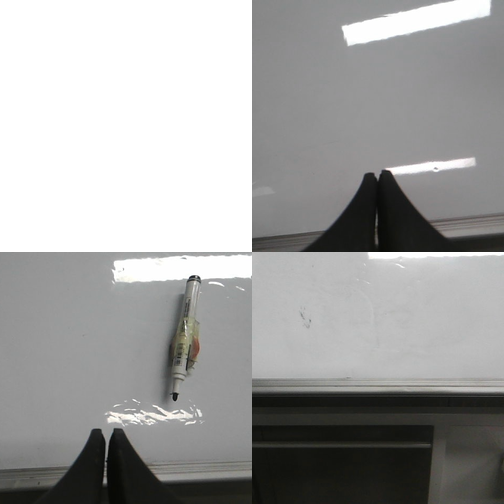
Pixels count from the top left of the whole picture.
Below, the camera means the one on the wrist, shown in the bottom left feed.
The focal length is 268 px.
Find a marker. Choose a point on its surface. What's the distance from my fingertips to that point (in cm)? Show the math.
Where the fingertips would meet: at (106, 448), depth ≈ 11.6 cm
Marker: at (184, 337), depth ≈ 27.2 cm
Forward = object depth − fingertip depth = 27.2 − 11.6 = 15.6 cm
Right of the fingertips ≈ 7.9 cm
Down from the fingertips ≈ -6.7 cm
Total distance = √(forward² + right² + down²) = √(15.6² + 7.9² + (-6.7)²) = 18.7 cm
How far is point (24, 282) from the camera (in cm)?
30.1
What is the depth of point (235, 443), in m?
0.279
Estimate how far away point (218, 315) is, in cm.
30.9
